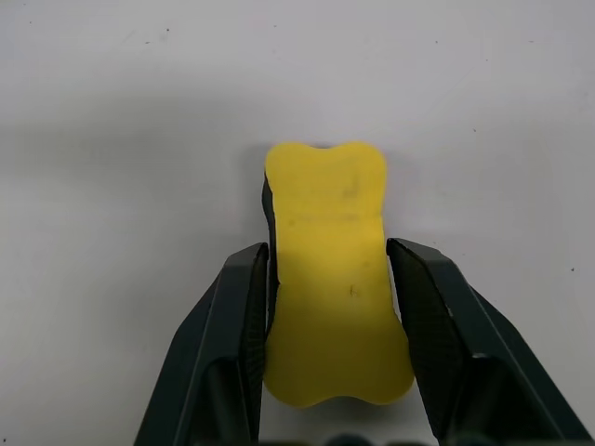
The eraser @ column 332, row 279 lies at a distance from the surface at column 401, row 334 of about 2.1 centimeters.
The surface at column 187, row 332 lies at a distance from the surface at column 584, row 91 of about 15.7 centimeters.
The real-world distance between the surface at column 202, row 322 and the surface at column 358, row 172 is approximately 5.9 centimeters.
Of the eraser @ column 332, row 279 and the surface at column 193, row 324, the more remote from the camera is the eraser @ column 332, row 279.
